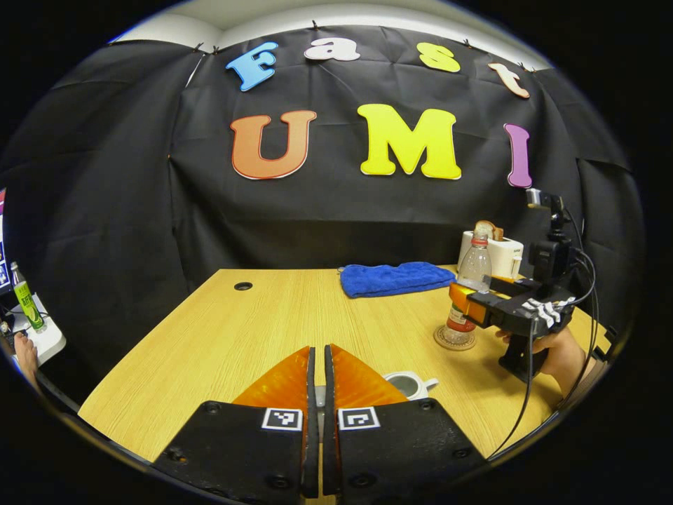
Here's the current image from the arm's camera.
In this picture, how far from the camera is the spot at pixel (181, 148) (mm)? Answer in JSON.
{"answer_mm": 608}
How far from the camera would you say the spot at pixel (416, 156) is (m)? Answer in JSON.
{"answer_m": 0.621}
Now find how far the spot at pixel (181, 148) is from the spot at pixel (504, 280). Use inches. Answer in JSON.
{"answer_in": 40.7}
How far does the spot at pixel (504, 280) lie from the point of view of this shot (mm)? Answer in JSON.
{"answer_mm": 283}
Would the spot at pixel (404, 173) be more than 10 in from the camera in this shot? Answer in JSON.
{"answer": true}
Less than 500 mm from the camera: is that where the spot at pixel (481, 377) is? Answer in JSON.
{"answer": true}
